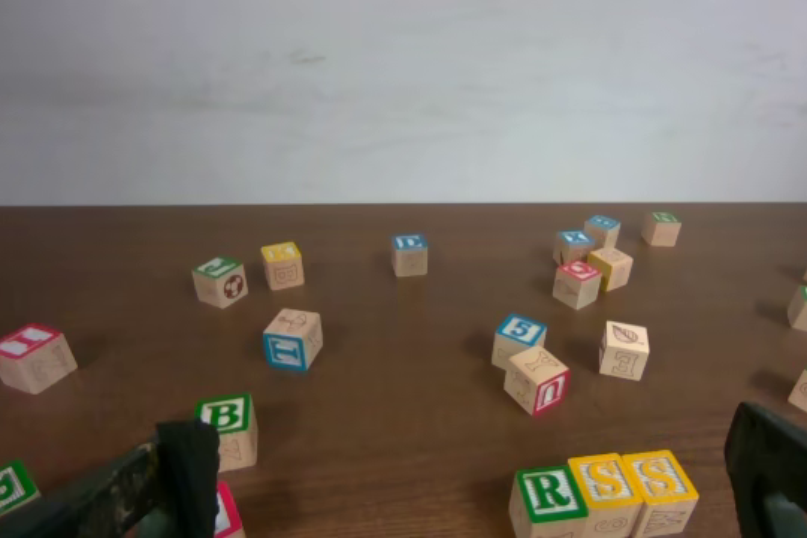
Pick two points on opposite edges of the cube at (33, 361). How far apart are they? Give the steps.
Real span ≈ 4.1 cm
Edges: (18, 331), (47, 387)
Span in the image = √((47 − 18)² + (387 − 331)²) = 63 px
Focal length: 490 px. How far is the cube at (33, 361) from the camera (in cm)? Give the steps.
Distance = focal length × real span / span in the image = 490 × 4.1 / 63 = 31.9 cm
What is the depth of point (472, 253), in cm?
52.3
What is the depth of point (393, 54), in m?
0.538
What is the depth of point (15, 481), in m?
0.229
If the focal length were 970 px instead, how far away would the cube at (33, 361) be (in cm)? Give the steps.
Distance = focal length × real span / span in the image = 970 × 4.1 / 63 = 63.1 cm
